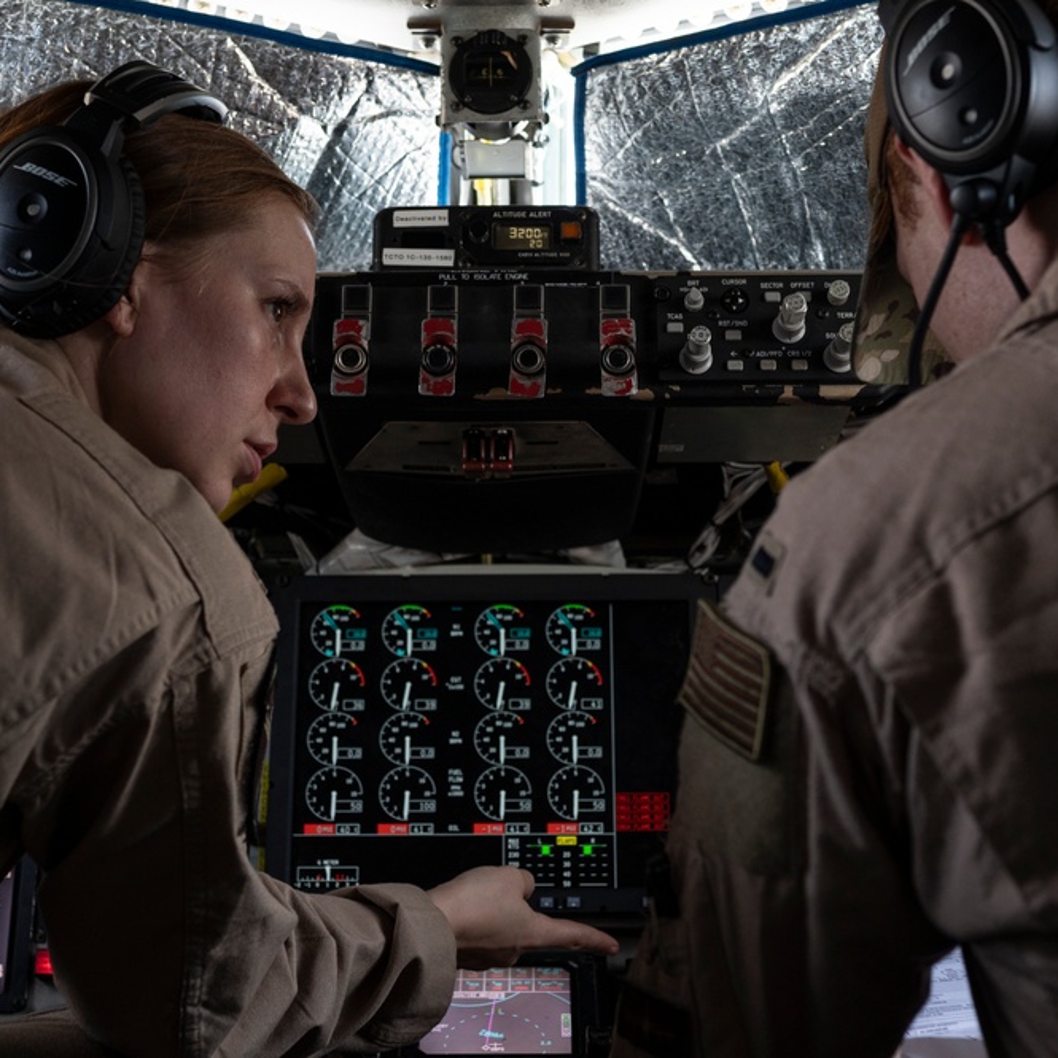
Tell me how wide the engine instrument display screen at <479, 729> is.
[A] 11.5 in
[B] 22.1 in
[A] 11.5 in
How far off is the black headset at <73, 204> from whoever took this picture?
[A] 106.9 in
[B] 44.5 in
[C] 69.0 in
[B] 44.5 in
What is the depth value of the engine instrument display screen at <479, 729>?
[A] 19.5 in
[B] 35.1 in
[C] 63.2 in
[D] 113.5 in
[C] 63.2 in
